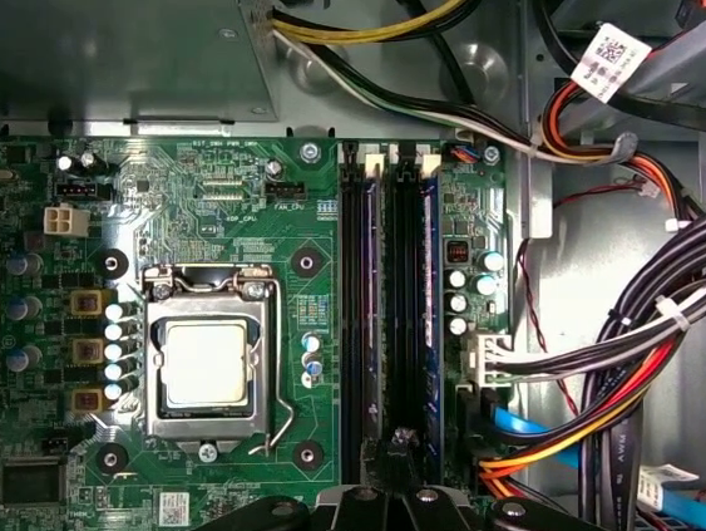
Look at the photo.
What's the depth to the blue ram stick at (x=429, y=308)? Tell me briefly.
Looks like 180 millimetres.

Please report the distance between the lens and point (x=154, y=354). Tell me briefly.
186 millimetres or so.

Estimate how far from the lens point (x=68, y=216) is. Tell me briefly.
About 184 millimetres from the camera.

Do you think the processor socket at (x=207, y=364) or point (x=584, y=372) is closer to the camera? Tell me briefly.
That would be point (x=584, y=372).

What's the distance from my viewpoint to point (x=433, y=379)? Tell me briefly.
The camera is 175 millimetres from point (x=433, y=379).

Let me know the depth of point (x=112, y=328). Tell me briefly.
Looks like 184 millimetres.

Tell me how far into the scene point (x=212, y=447) sits, measured from the camera. Tell me briefly.
Somewhere near 188 millimetres.

depth of point (x=69, y=328)
Tell me briefly.
The camera is 190 millimetres from point (x=69, y=328).

